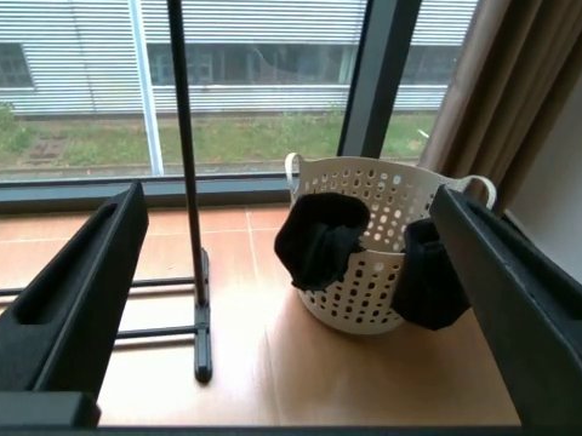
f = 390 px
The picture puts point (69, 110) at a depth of 1.1 m.
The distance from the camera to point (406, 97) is 1.3 m.
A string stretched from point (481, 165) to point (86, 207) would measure 1.3 m.
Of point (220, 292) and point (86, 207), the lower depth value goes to point (220, 292).
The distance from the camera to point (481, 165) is 1.2 m.
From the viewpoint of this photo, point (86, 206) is 1.3 m away.
